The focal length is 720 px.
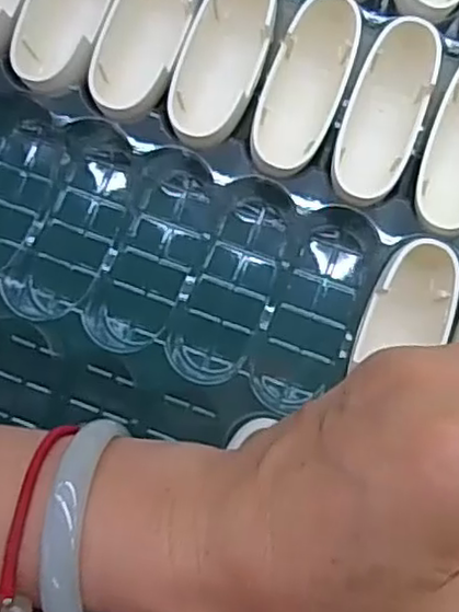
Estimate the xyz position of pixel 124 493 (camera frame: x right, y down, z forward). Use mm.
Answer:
(-27, 49, 193)

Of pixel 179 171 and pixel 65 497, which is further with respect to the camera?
pixel 179 171

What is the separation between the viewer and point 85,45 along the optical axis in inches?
10.19

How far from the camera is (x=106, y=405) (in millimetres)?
274

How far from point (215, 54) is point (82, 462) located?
0.539 feet

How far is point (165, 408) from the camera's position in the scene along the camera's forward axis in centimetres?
27.5

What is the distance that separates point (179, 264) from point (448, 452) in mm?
149

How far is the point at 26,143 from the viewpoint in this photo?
0.923 ft

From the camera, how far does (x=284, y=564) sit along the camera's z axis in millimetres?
169

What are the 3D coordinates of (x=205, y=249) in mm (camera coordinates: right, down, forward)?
(-9, -22, 275)

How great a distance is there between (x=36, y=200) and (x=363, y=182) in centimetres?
12.4

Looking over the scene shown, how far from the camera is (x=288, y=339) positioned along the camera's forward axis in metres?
0.270

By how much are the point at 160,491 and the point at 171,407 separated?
83 mm

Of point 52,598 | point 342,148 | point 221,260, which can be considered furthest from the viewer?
point 221,260

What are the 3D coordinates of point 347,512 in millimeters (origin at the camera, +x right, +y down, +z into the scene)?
(26, 46, 161)

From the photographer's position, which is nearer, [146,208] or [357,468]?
[357,468]

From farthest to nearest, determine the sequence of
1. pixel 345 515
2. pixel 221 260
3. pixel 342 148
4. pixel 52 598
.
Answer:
1. pixel 221 260
2. pixel 342 148
3. pixel 52 598
4. pixel 345 515

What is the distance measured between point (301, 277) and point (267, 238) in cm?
2.0

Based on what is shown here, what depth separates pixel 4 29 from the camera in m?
0.263

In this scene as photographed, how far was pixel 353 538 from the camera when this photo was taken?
15.9cm

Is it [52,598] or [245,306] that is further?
[245,306]

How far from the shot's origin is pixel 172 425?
275 mm
